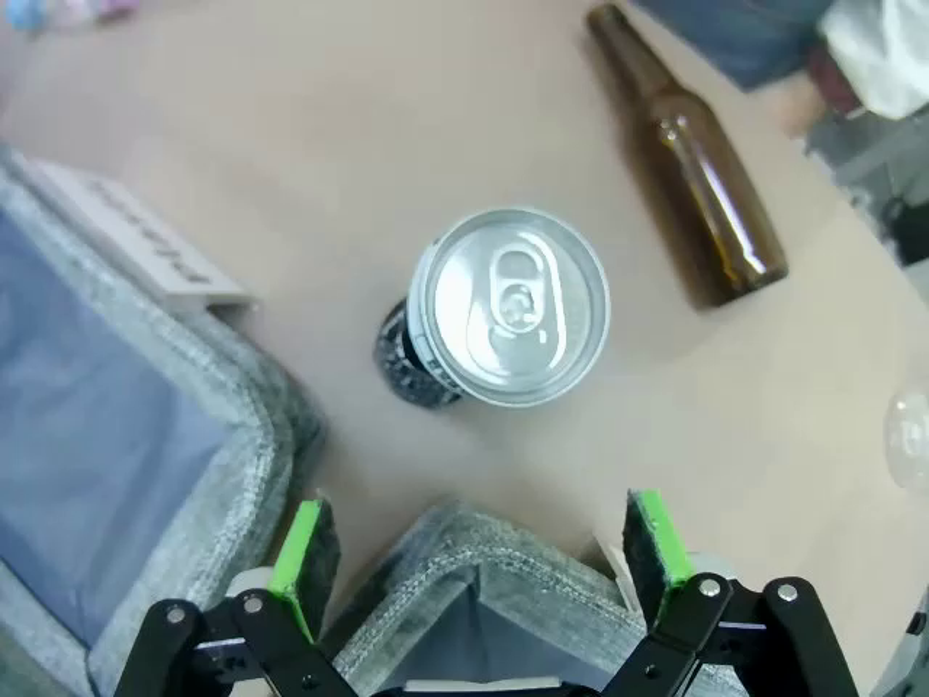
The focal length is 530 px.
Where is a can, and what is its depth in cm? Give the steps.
Position in the image: (501, 323)
Endpoints: (490, 211), (493, 403)
Size in the image = √((493 - 490)² + (403 - 211)²) = 192 px
Actual size ≈ 5.0 cm
Distance from the camera = focal length × actual size / size in the image = 530 × 5.0 / 192 = 13.8 cm
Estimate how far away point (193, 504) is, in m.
0.220
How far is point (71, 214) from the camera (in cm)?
15.9
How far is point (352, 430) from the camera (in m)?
0.248
